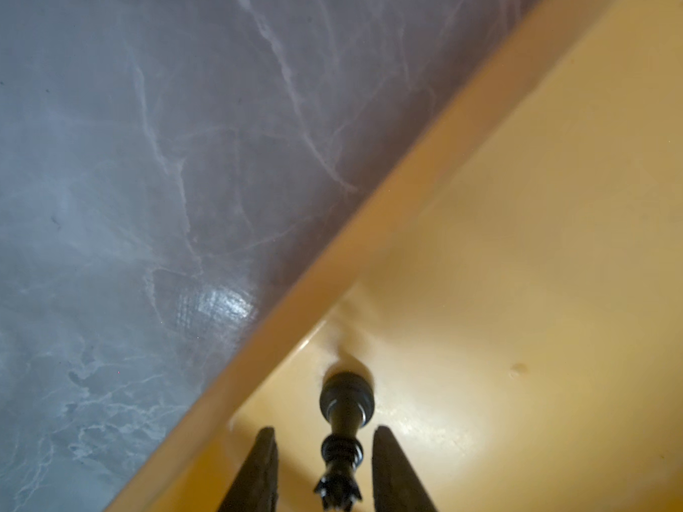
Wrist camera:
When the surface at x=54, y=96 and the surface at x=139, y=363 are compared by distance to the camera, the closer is the surface at x=54, y=96.
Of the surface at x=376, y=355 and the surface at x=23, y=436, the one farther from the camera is the surface at x=23, y=436.
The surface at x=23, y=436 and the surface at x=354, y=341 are 6.3 in apart.
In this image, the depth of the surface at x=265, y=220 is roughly 4.4 in.
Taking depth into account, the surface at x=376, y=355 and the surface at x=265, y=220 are 2.3 in apart.
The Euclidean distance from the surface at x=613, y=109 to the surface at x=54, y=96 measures 6.6 in.
